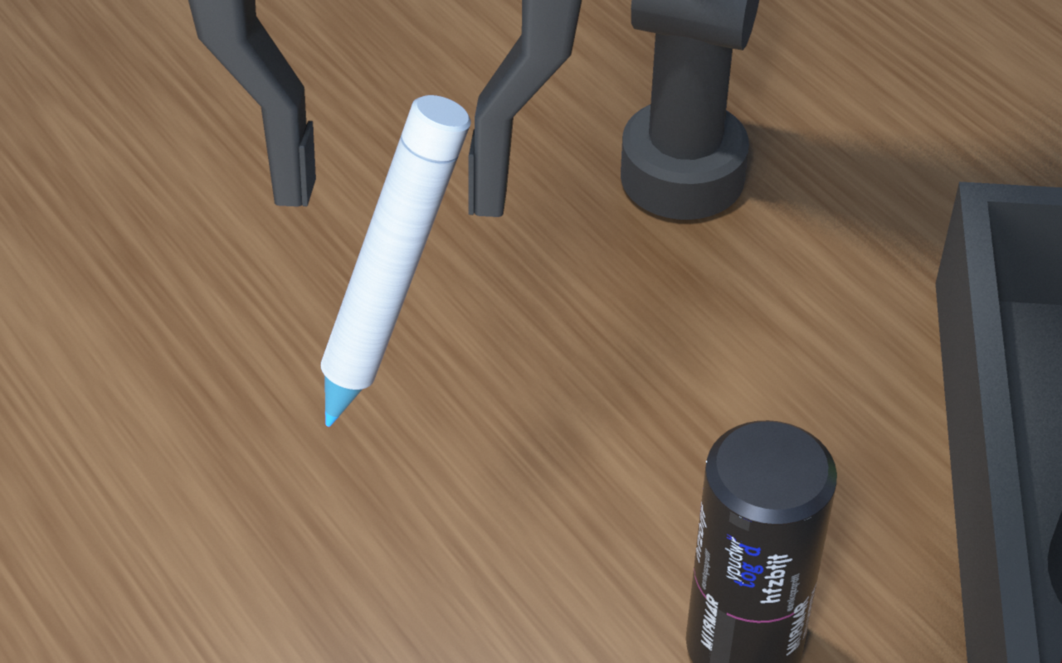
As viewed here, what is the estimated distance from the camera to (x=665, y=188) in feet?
3.412

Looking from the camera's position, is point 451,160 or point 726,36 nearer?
point 451,160

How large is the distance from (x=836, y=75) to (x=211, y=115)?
369 mm

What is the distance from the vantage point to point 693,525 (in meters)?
0.921

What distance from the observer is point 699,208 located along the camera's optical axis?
1.049 metres

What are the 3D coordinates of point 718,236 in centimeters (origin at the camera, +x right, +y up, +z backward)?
(10.2, 5.2, -105.1)

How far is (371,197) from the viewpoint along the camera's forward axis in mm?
1071

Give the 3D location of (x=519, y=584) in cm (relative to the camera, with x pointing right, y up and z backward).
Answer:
(-0.5, -11.8, -89.8)

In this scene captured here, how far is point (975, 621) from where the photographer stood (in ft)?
2.813

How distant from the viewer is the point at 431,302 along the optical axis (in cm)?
101.7

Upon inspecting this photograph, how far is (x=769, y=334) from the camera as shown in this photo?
1.003 metres

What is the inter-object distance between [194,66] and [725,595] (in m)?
0.515

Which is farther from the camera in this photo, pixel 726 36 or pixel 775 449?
pixel 726 36

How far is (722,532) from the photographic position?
30.72 inches

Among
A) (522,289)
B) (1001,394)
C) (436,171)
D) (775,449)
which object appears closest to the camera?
(436,171)

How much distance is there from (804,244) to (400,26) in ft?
0.963

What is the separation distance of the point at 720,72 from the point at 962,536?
272 millimetres
